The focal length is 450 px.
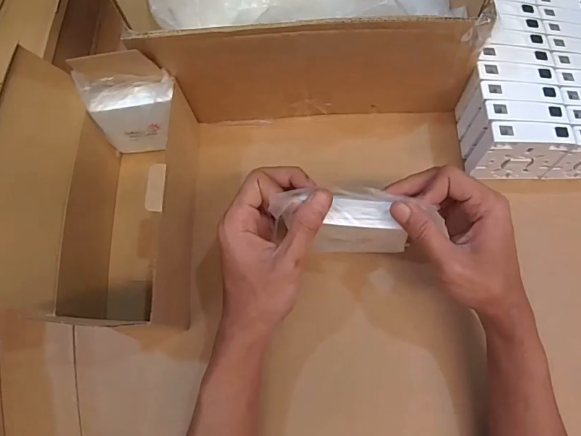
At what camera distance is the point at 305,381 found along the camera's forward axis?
0.378 meters

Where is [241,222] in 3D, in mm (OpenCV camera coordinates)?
(-35, 3, 323)

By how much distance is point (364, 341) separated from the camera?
0.385 meters

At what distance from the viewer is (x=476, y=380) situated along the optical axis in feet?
1.189

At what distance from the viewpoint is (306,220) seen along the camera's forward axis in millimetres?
315

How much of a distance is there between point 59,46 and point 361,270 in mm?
394

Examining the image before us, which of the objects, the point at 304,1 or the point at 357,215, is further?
the point at 304,1

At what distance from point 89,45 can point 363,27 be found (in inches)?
14.24

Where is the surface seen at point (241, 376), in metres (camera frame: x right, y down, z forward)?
(-0.038, 0.120, 0.321)

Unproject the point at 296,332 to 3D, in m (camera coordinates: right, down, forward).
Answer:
(0.004, 0.102, 0.388)

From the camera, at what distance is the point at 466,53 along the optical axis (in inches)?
13.40

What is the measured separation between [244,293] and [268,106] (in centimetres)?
20.0

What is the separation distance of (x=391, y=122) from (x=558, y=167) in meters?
0.183

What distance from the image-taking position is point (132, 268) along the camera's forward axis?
0.421 m

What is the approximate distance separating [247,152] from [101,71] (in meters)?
0.165

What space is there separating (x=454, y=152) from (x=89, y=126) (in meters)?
0.357

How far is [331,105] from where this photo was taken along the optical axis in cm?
43.2

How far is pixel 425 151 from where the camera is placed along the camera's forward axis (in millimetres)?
436

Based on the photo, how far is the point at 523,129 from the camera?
345 millimetres
